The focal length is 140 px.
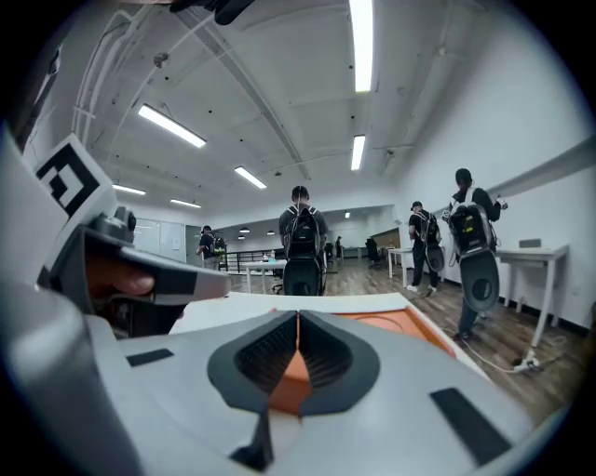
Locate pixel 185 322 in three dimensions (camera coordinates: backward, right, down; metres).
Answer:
(-0.321, -0.346, 0.247)

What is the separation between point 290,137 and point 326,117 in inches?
36.75

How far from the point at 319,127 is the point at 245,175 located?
2.034 metres

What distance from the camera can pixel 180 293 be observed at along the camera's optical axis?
8.2 cm

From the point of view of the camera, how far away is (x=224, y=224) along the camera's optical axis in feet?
17.859

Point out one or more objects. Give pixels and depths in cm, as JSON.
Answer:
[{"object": "tray", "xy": [396, 322], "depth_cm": 16.8}]

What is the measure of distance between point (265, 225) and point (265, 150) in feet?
9.012

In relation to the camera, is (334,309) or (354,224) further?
(354,224)

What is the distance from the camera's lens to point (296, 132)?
2677 mm

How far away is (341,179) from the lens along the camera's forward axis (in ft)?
14.325

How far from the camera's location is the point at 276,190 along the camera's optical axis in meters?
4.881

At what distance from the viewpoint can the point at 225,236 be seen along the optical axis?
5.694 meters

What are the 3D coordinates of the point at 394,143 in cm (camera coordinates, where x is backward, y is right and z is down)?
(-261.7, 228.4, -235.7)

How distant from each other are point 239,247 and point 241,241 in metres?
0.288

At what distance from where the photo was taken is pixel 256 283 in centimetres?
387.9

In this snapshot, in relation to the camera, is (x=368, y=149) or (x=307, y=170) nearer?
(x=368, y=149)

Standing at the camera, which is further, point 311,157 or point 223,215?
point 223,215

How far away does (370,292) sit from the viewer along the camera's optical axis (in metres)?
2.439
